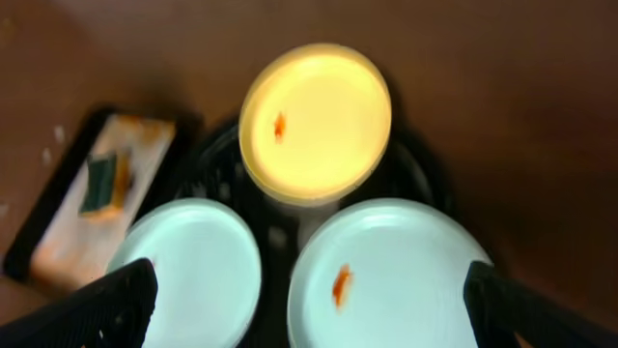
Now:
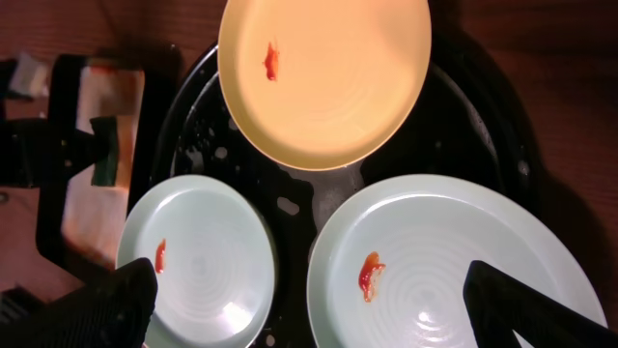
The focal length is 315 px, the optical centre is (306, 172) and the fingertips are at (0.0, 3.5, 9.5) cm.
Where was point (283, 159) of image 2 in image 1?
[279, 190]
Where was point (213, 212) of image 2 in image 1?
[211, 233]
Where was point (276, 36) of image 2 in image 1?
[287, 108]
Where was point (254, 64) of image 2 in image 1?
[266, 123]
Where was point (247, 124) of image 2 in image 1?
[254, 164]
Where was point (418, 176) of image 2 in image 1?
[385, 201]
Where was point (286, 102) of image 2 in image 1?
[286, 152]
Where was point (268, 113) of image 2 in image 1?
[271, 159]
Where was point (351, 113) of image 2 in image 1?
[334, 164]
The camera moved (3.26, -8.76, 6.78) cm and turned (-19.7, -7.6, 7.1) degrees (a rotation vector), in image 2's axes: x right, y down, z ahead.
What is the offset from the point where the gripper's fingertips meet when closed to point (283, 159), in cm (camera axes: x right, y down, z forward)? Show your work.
Same point in image 1: (279, 190)
Lens distortion: small
Corrected for the turn = (279, 190) rotated by (19.7, 7.6, -7.1) degrees = (317, 80)
Shift in y = 80 − 159 = -79 px
Pixels from centre = 80 − 172 = -92 px
Depth = (focal length × move down − pixels from centre × move ahead) / shift = (315 × (-8.76) − (-92) × 6.78) / (-79) = (-2759.4 − (-623.76)) / (-79) = -2135.64 / (-79) = 27.0 cm
Right of the camera = (x − centre x) × depth / focal length = (283 − 306) × 27.0 / 315 = -2.0 cm
Down from the camera = (y − centre y) × depth / focal length = (159 − 172) × 27.0 / 315 = -1.1 cm
From the fingertips = (right, down, depth) − fingertips = (-2.0, -1.1, 27.0) − (0.0, 3.5, 9.5) = (-2.0, -4.6, 17.5) cm
Is that point where the fingertips would close? no
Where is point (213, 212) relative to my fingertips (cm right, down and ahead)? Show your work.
Same point in image 1: (211, 233)
Lens distortion: small
Corrected for the turn = (211, 233) rotated by (19.7, 7.6, -7.1) degrees = (257, 132)
Shift in y = 132 − 212 = -80 px
Pixels from centre = 132 − 172 = -40 px
Depth = (focal length × move down − pixels from centre × move ahead) / shift = (315 × (-8.76) − (-40) × 6.78) / (-80) = (-2759.4 − (-271.2)) / (-80) = -2488.2 / (-80) = 31.1 cm
Right of the camera = (x − centre x) × depth / focal length = (213 − 306) × 31.1 / 315 = -9.2 cm
Down from the camera = (y − centre y) × depth / focal length = (212 − 172) × 31.1 / 315 = 3.9 cm
From the fingertips = (right, down, depth) − fingertips = (-9.2, 3.9, 31.1) − (0.0, 3.5, 9.5) = (-9.2, 0.4, 21.6) cm
Is that point where the fingertips would close? no
